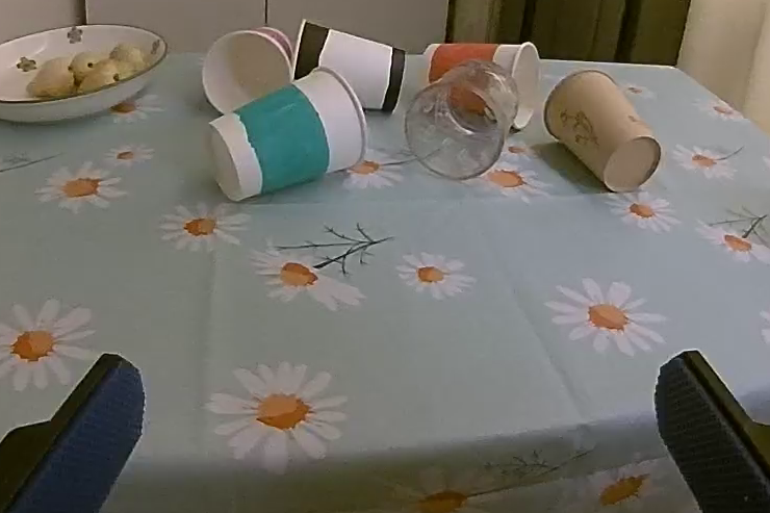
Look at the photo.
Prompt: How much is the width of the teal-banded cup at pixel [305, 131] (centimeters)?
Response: 6.2cm

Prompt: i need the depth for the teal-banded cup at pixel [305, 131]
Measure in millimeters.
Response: 400mm

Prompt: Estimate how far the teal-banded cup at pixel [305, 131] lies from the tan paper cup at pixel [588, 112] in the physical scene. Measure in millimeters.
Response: 214mm

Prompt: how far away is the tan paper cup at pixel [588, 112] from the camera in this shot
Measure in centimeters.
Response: 47.1cm

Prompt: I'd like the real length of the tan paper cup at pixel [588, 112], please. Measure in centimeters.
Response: 10.3cm

